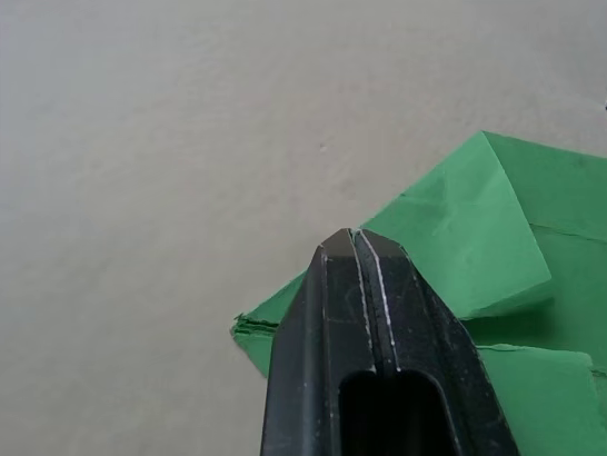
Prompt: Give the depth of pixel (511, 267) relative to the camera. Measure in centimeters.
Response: 9.6

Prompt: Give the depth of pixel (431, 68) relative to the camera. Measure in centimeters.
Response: 15.3

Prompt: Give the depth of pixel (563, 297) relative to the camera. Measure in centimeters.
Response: 9.9

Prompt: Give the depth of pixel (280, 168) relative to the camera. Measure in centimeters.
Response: 11.7

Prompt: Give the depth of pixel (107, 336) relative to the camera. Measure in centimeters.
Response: 8.7

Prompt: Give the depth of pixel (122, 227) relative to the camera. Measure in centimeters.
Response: 10.0

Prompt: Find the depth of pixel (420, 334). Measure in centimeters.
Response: 6.2

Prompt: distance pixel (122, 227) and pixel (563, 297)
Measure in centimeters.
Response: 10.3

